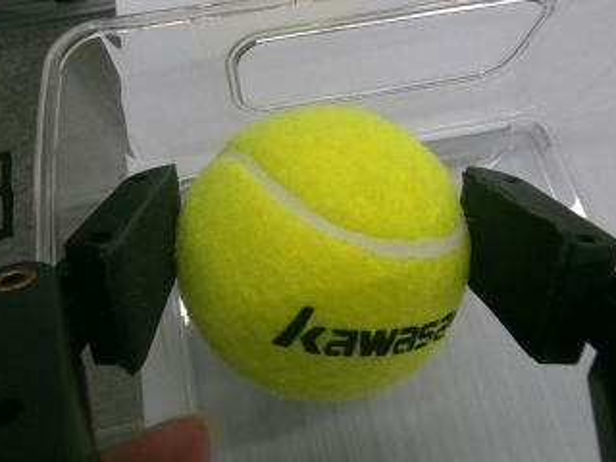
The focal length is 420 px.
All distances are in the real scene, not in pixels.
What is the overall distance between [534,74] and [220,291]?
17.3cm

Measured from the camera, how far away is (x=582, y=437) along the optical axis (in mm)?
133

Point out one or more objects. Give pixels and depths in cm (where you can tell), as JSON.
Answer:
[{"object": "clear plastic tray", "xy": [385, 49]}, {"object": "fuzzy yellow-green tennis ball", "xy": [322, 253], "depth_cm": 6.5}]

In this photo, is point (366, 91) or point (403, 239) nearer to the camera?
point (403, 239)

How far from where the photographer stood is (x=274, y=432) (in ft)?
0.424

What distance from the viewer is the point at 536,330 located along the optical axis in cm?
8.2

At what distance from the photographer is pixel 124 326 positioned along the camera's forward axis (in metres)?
0.074

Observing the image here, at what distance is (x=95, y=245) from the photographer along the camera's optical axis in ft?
0.225

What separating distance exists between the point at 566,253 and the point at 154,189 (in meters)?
0.080

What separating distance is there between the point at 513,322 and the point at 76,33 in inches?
4.29

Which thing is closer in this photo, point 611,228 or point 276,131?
point 276,131

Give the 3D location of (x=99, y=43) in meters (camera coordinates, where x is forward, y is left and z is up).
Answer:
(0.091, 0.047, 0.042)

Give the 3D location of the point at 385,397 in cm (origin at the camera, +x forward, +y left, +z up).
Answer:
(13.5, -2.5, -5.3)

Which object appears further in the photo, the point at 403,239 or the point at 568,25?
the point at 568,25

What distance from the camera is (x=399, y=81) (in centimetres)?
17.5

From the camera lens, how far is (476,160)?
0.164 meters

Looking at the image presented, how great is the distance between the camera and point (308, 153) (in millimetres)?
73

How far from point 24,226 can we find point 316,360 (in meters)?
1.032
